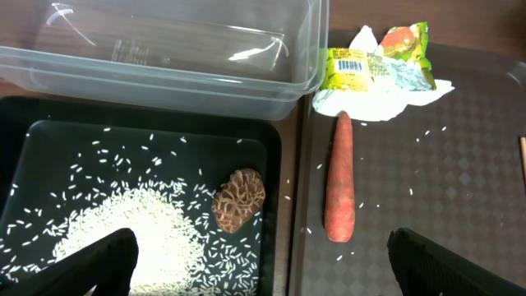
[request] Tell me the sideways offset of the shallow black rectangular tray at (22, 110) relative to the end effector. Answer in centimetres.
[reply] Left 23.4 centimeters
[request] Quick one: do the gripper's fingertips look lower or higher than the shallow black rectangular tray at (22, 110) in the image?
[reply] Lower
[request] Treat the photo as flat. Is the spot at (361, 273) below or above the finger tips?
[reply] Below
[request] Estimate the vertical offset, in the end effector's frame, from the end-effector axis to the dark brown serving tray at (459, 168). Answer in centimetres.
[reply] Down 8.2 centimeters
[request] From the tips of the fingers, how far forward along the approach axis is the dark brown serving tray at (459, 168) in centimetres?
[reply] Around 19.2 centimeters
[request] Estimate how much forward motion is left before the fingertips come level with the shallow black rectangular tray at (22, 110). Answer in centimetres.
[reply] Around 17.4 centimeters
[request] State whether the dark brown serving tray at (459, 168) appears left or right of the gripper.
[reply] Right
